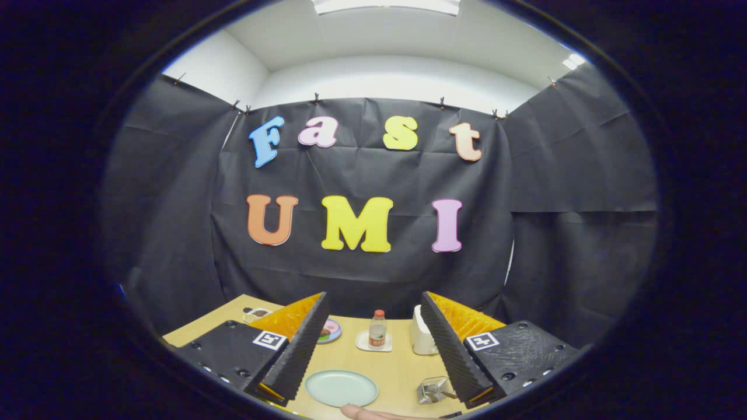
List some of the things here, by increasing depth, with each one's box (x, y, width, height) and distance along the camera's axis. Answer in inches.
- white appliance: [410, 304, 28, 51], 17.9 in
- plastic bottle: [369, 309, 17, 38], 19.9 in
- white square tray: [355, 331, 37, 21], 22.5 in
- colorful round plate: [317, 318, 25, 26], 24.5 in
- orange letter: [246, 194, 52, 52], 35.9 in
- purple letter: [432, 199, 30, 54], 36.5 in
- yellow letter: [321, 195, 72, 58], 36.7 in
- blue letter: [249, 116, 35, 52], 37.1 in
- purple letter: [298, 116, 40, 32], 37.4 in
- orange letter: [449, 123, 32, 38], 37.6 in
- yellow letter: [383, 116, 34, 34], 37.8 in

